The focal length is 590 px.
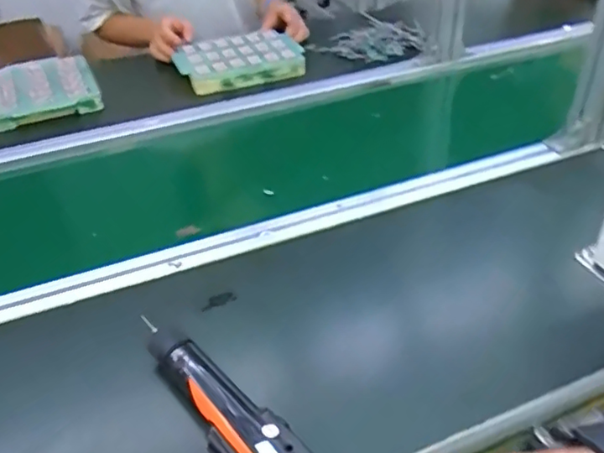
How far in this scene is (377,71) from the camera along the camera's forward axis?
3.500 feet

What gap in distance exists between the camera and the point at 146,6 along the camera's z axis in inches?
55.09

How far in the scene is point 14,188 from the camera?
3.005ft

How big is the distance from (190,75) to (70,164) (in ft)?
0.826

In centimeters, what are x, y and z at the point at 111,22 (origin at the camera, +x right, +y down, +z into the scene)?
(-43.8, -46.8, 135.1)

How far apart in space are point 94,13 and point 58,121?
430 mm

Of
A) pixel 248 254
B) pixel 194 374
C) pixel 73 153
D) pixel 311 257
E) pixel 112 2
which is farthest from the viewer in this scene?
pixel 112 2

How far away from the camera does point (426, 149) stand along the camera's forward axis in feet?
3.978

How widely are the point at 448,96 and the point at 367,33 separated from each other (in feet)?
0.685

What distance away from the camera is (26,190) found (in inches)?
36.91

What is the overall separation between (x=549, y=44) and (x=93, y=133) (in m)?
0.885

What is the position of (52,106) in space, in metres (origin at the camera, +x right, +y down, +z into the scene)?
(-0.413, -0.199, 0.974)

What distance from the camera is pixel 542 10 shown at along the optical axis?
5.377 feet

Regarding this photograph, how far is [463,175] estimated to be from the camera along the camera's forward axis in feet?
2.590

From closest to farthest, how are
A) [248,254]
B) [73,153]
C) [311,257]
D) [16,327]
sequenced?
[16,327], [248,254], [311,257], [73,153]

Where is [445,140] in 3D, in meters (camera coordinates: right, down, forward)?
(0.290, -0.175, 1.205)

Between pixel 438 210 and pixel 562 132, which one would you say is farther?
pixel 438 210

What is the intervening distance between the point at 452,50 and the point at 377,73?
0.152 meters

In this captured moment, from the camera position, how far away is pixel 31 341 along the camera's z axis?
2.016 ft

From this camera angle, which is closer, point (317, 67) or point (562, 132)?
point (562, 132)

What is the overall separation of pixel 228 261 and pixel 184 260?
5.0cm

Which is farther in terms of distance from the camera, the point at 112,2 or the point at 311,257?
the point at 112,2

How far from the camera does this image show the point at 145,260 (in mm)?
667
